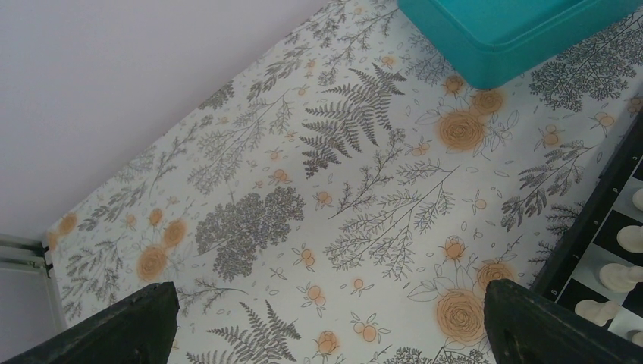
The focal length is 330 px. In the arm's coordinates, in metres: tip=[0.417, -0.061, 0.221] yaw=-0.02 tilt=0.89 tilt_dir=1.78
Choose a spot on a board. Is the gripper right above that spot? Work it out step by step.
Board: pixel (599, 220)
Going straight down, the gripper lands at: (396, 318)
Offset right in the image ≈ 0.162 m
Offset up in the image ≈ 0.066 m
Image right, in the arm's axes = (cos(yaw), sin(yaw)) = (cos(-0.02), sin(-0.02)) = (1.000, -0.020)
Image up, in the arm's axes = (-sin(yaw), cos(yaw)) = (0.020, 1.000)
Move = offset right × image right + offset up × image up = 0.162 × (1.000, -0.020) + 0.066 × (0.020, 1.000) = (0.163, 0.063) m
Target = tip + move = (0.417, -0.061) + (0.163, 0.063) = (0.580, 0.002) m
Length of the move = √(0.163² + 0.063²) = 0.175 m
Lined up (within 0.02 m)? 0.175 ≥ 0.02, so no
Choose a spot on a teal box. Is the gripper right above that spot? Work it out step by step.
Teal box: pixel (500, 31)
Going straight down, the gripper lands at: (396, 318)
Offset right in the image ≈ 0.139 m
Offset up in the image ≈ 0.285 m
Image right, in the arm's axes = (cos(yaw), sin(yaw)) = (cos(-0.02), sin(-0.02)) = (1.000, -0.020)
Image up, in the arm's axes = (-sin(yaw), cos(yaw)) = (0.020, 1.000)
Move = offset right × image right + offset up × image up = 0.139 × (1.000, -0.020) + 0.285 × (0.020, 1.000) = (0.145, 0.282) m
Target = tip + move = (0.417, -0.061) + (0.145, 0.282) = (0.562, 0.221) m
Length of the move = √(0.145² + 0.282²) = 0.317 m
Lined up (within 0.02 m)? 0.317 ≥ 0.02, so no
